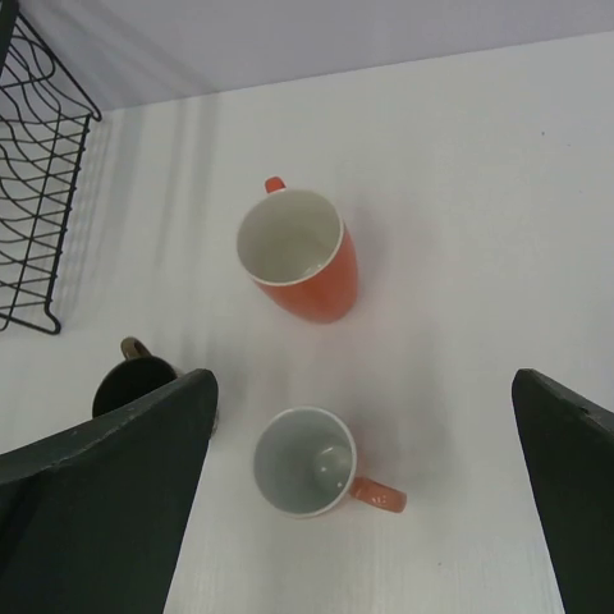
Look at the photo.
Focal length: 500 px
Query: How much is the distance from the pink mug at <306, 461> to the dark mug at <131, 381>?
Result: 14.4 cm.
Query: How wide must the gripper open to fit around the orange mug at <302, 256>?
Result: 10.1 cm.
Query: How far off is the orange mug at <302, 256> from whoever took this picture?
Result: 42.5 cm.
Query: The dark mug at <131, 381> — depth?
Result: 37.3 cm.
